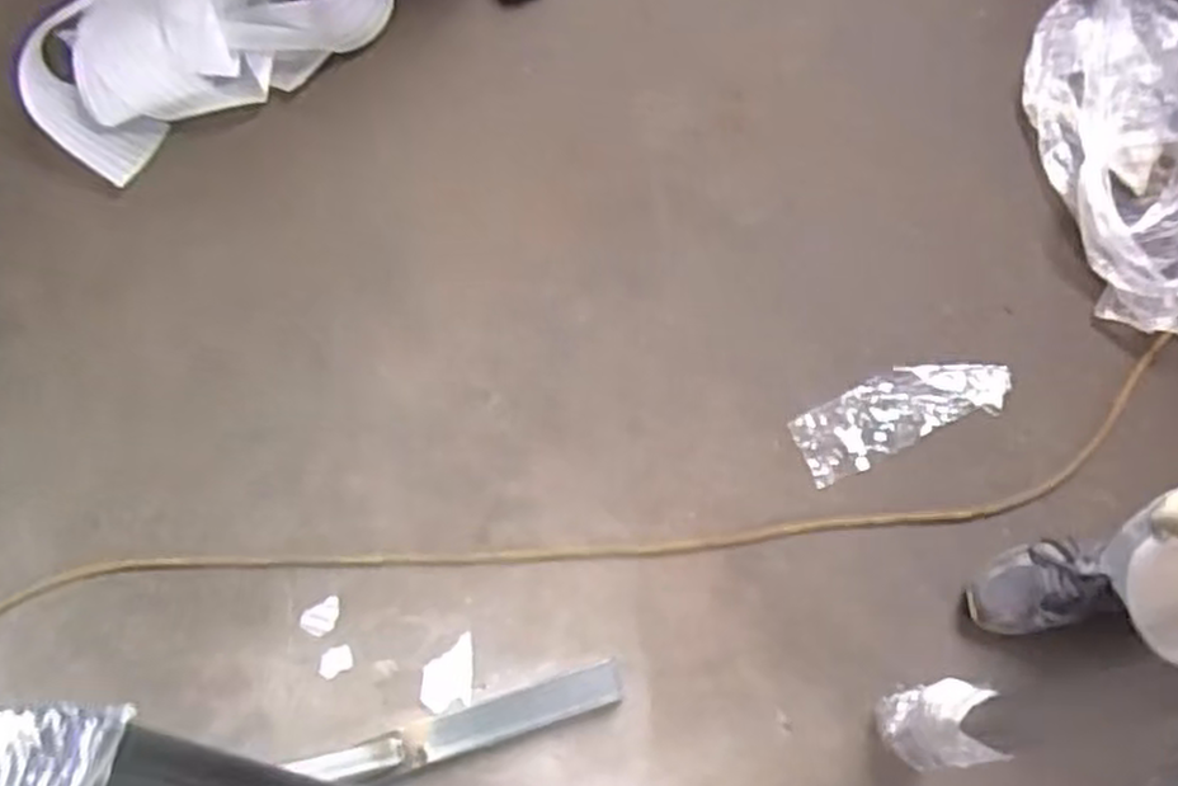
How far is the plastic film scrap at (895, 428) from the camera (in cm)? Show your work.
Edges: (801, 458), (1005, 366)
Physical span ≈ 27.9 cm
Span in pixels = √((1005 - 801)² + (458 - 366)²) = 224 px
Focal length ≈ 930 px
Distance from the camera = focal length · physical span / span in pixels = 930 · 27.9 / 224 = 115.8 cm
